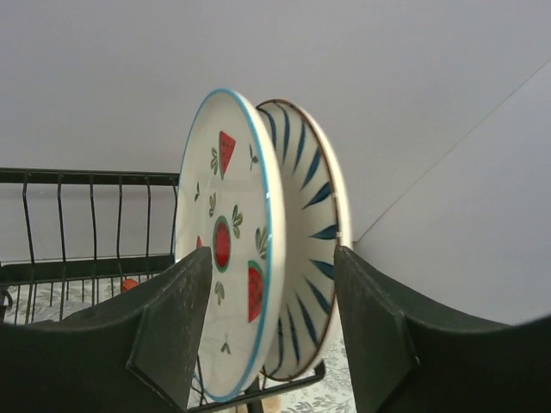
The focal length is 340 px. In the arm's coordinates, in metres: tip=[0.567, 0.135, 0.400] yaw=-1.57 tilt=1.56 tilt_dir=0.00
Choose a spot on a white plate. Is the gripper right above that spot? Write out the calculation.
White plate: at (314, 188)
Going straight down, the gripper lands at: (271, 256)
Offset right in the picture ~ 0.030 m
Offset up in the picture ~ 0.058 m
Picture right, in the arm's axes = (cos(yaw), sin(yaw)) = (cos(-1.57), sin(-1.57)) = (0.001, -1.000)
Picture up, in the arm's axes = (-sin(yaw), cos(yaw)) = (1.000, 0.001)
Move = offset right * picture right + offset up * picture up = 0.030 * (0.001, -1.000) + 0.058 * (1.000, 0.001) = (0.058, -0.030) m
Target = tip + move = (0.567, 0.135) + (0.058, -0.030) = (0.625, 0.105) m
Length of the move = sqrt(0.058**2 + (-0.030)**2) = 0.065 m
Lined up (within 0.02 m)? 0.065 >= 0.02, so no
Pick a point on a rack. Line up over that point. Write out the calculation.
Rack: at (65, 277)
Going straight down, the gripper lands at: (271, 256)
Offset right in the picture ~ -0.167 m
Offset up in the picture ~ 0.119 m (measured in the arm's xy plane; from this camera angle, the point appears below the landing spot)
Picture right, in the arm's axes = (cos(yaw), sin(yaw)) = (cos(-1.57), sin(-1.57)) = (0.001, -1.000)
Picture up, in the arm's axes = (-sin(yaw), cos(yaw)) = (1.000, 0.001)
Move = offset right * picture right + offset up * picture up = -0.167 * (0.001, -1.000) + 0.119 * (1.000, 0.001) = (0.119, 0.167) m
Target = tip + move = (0.567, 0.135) + (0.119, 0.167) = (0.686, 0.302) m
Length of the move = sqrt(0.119**2 + 0.167**2) = 0.205 m
Lined up to begin with (within 0.02 m)? 0.205 >= 0.02, so no
